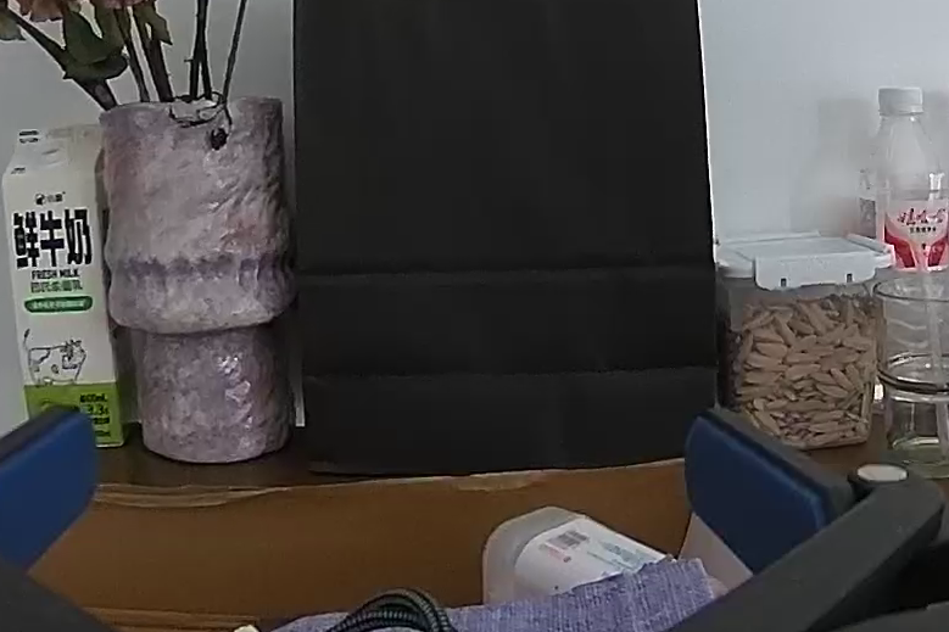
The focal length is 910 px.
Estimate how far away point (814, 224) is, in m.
0.60
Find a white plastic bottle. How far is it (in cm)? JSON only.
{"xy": [910, 196], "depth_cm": 54.4}
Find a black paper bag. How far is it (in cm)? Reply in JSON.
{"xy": [503, 163], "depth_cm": 53.8}
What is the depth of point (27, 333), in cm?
61.0
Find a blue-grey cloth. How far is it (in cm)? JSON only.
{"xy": [591, 626], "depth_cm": 23.3}
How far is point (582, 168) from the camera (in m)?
0.53
